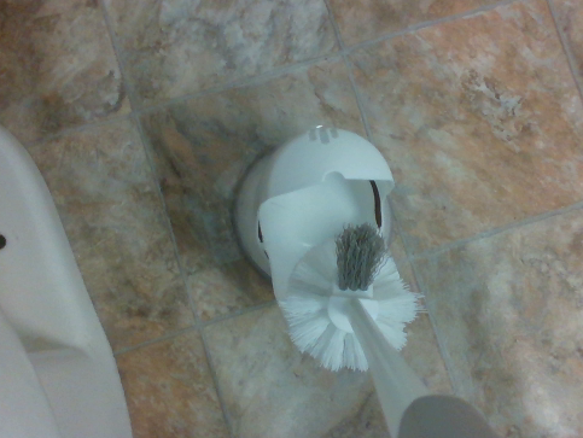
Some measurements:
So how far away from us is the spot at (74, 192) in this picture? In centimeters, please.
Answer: 62.8 centimeters
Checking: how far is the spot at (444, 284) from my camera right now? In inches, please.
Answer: 24.8 inches
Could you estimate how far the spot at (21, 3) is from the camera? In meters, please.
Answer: 0.641 meters
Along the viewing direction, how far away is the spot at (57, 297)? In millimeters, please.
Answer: 603 millimeters
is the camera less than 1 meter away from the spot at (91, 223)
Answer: yes
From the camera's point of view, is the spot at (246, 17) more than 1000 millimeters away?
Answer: no
